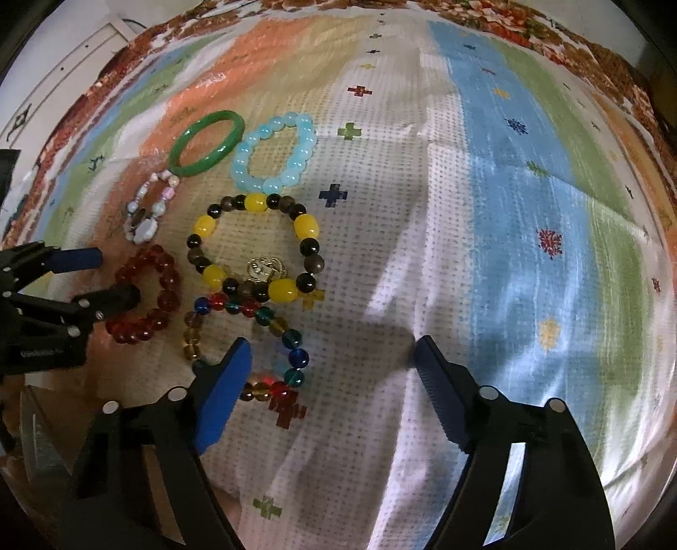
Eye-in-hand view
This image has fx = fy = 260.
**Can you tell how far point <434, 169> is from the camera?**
It's 14.4cm away.

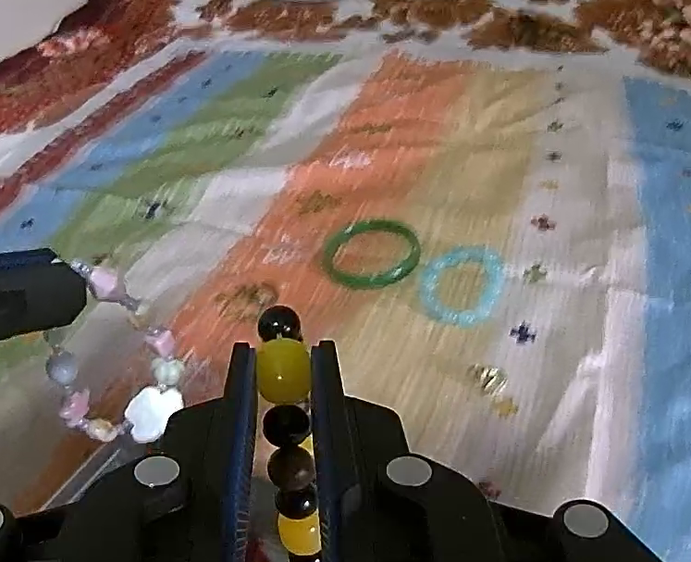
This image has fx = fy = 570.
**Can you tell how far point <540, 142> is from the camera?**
It's 52.7cm away.

